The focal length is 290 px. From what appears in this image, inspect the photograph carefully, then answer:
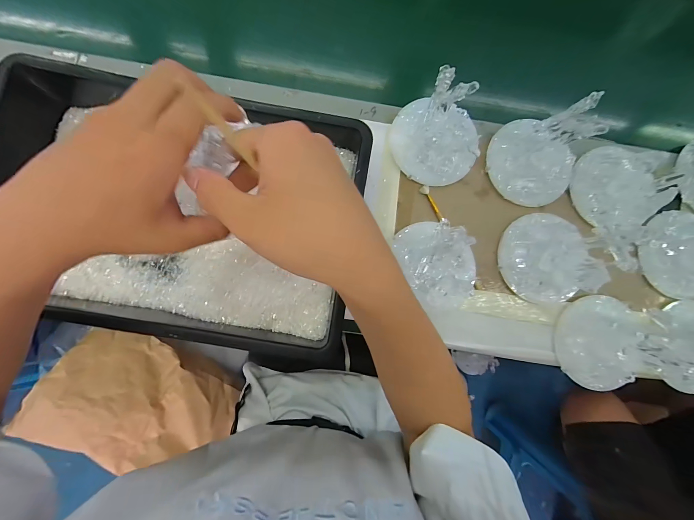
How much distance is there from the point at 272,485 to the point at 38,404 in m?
0.77

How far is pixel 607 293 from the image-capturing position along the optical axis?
454 millimetres

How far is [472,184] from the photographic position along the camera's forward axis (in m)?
0.43

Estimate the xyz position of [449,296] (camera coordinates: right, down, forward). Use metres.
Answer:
(0.140, 0.049, 0.398)

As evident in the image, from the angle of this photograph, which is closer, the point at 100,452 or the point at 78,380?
the point at 78,380

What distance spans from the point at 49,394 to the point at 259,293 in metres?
0.70

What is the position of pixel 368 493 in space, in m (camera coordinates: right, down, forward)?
(0.018, 0.195, 0.244)

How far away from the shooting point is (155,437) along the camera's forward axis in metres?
0.77

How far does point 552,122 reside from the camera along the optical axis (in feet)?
1.30

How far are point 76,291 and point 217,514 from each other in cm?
30.1

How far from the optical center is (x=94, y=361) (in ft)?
2.27

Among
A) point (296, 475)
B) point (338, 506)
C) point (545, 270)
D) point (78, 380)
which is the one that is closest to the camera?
point (338, 506)

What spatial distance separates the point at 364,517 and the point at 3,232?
300 mm

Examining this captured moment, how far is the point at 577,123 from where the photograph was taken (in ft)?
1.24

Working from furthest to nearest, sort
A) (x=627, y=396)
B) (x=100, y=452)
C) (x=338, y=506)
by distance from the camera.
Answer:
(x=627, y=396) > (x=100, y=452) > (x=338, y=506)

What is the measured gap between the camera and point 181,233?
0.20m

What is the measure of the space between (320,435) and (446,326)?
0.722 ft

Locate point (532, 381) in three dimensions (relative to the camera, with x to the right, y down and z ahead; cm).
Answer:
(62.5, 40.9, 98.5)

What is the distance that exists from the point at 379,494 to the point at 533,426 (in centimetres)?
103.9

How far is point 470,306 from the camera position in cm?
41.6

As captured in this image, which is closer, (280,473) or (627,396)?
(280,473)

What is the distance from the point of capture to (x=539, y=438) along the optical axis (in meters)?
0.99

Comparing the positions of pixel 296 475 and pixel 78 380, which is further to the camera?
pixel 78 380
